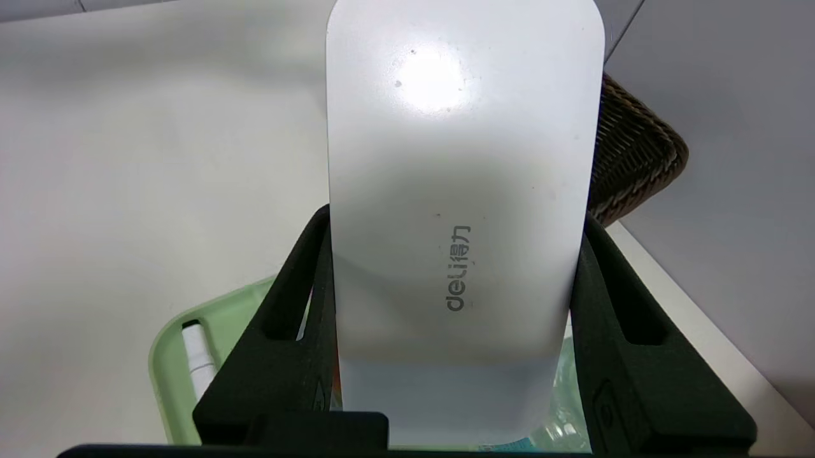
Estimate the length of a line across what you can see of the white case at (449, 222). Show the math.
Actual span ≈ 6.6 cm
Endpoints: (331, 222), (582, 222)
Apparent span = 582 − 331 = 251 px
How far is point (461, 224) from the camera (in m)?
0.107
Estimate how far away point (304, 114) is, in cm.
45.4
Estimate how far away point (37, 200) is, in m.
0.337
